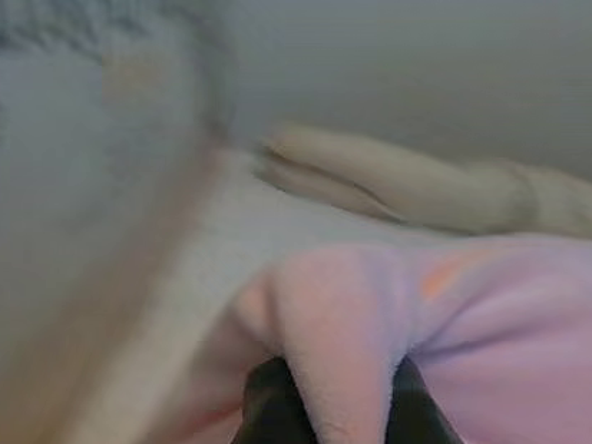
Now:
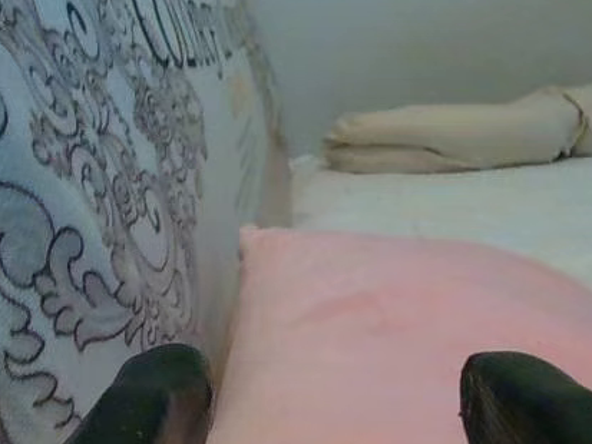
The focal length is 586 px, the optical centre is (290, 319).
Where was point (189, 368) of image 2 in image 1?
on the gripper
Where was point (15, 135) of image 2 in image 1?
out of view
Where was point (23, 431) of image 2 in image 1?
out of view
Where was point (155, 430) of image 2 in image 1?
on the gripper
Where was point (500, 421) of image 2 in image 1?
on the gripper
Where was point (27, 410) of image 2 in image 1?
out of view
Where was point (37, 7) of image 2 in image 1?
out of view
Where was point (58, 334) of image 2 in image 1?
out of view
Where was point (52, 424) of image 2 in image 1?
out of view
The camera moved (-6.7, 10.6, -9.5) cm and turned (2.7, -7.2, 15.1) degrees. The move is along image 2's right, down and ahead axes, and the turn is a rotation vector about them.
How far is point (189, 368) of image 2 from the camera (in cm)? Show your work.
Match in image 1: it moves with the camera, so can't triangulate
Estimated depth ≈ 9.2 cm
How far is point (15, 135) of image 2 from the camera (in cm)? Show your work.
Match in image 1: out of view, so can't triangulate
Estimated depth ≈ 15.5 cm
